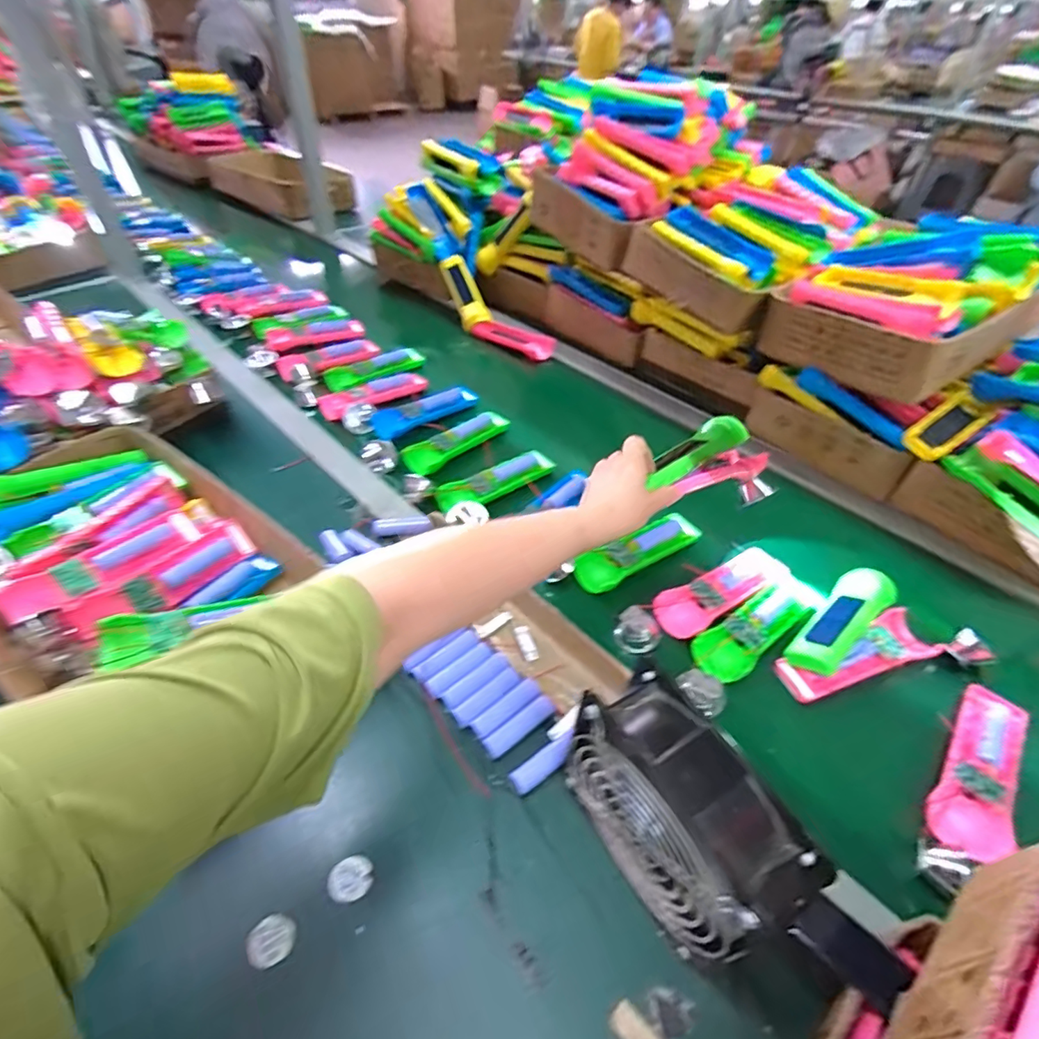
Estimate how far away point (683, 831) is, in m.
0.320
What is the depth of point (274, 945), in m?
0.358
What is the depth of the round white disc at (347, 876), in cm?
38.7
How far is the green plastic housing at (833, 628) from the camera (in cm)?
52.7
